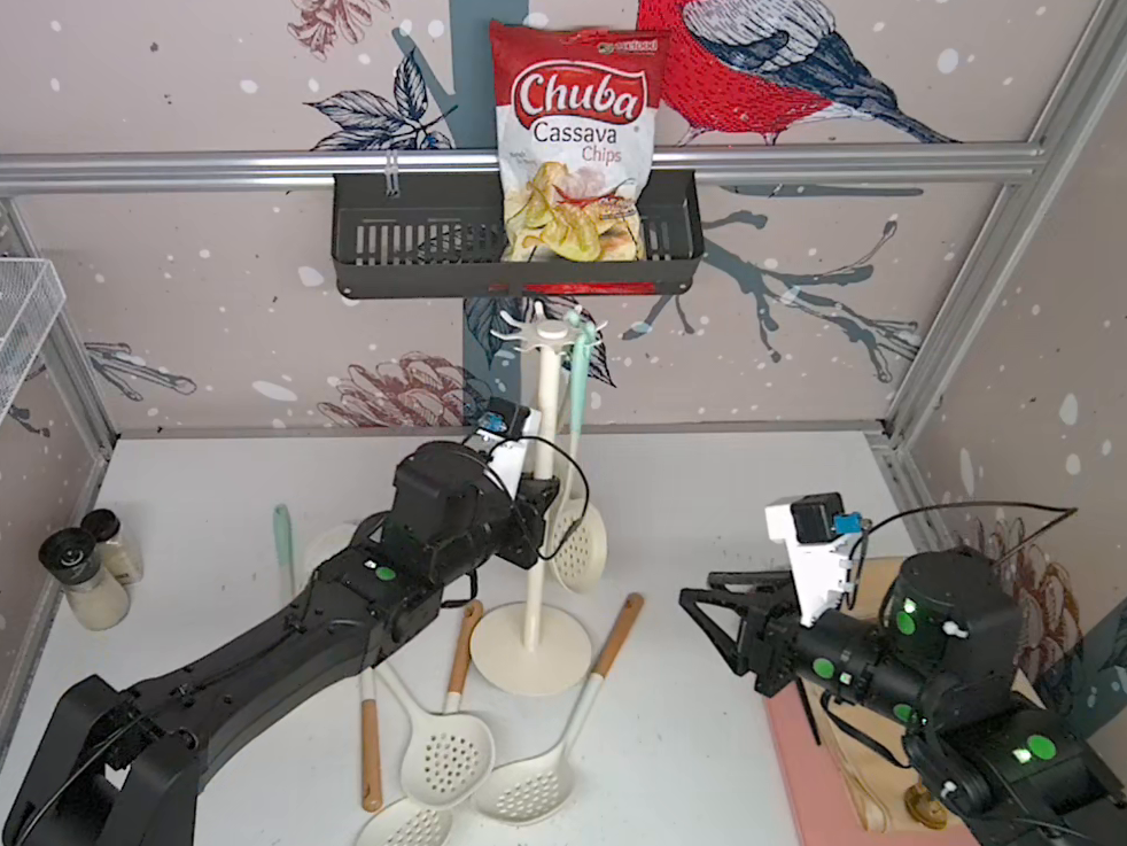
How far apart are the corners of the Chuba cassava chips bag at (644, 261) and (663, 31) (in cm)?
22.2
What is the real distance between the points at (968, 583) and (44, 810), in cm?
56.9
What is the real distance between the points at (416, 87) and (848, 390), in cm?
76.8
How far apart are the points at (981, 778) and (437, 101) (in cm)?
82.1
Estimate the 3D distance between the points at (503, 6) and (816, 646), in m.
0.702
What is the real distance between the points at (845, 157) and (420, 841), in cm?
87.7
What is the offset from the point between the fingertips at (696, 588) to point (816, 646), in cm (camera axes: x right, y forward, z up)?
6.0, -9.5, -3.2
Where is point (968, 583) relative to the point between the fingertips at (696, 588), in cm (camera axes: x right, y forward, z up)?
12.1, -17.5, 2.1
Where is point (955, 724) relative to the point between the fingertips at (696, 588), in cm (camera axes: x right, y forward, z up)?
12.0, -16.3, -7.0
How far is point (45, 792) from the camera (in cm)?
47.0
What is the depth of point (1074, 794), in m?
0.490
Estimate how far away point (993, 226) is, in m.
1.016
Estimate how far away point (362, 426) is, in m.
1.279
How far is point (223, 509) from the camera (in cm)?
114.5
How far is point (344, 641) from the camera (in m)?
0.574
